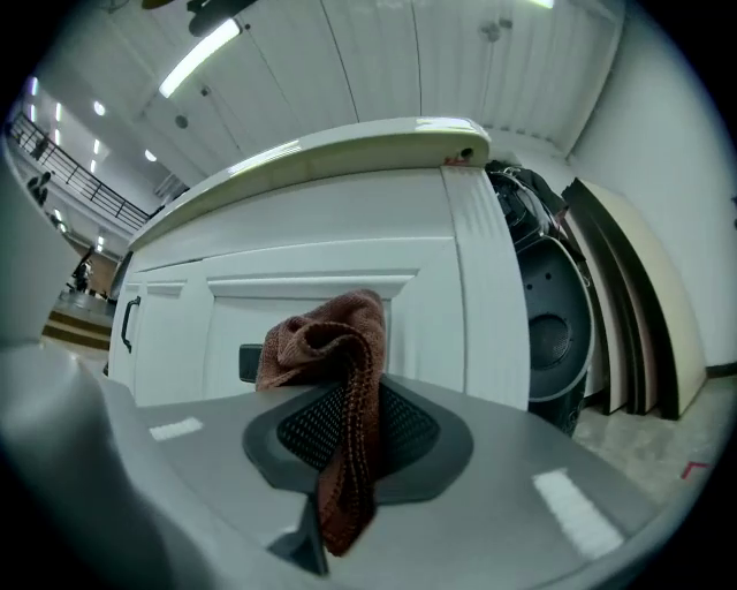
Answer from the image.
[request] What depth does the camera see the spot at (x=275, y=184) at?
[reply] 0.190 meters
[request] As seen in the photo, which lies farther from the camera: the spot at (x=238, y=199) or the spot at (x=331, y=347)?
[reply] The spot at (x=238, y=199)
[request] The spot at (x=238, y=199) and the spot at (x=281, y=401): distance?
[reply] 0.278 meters
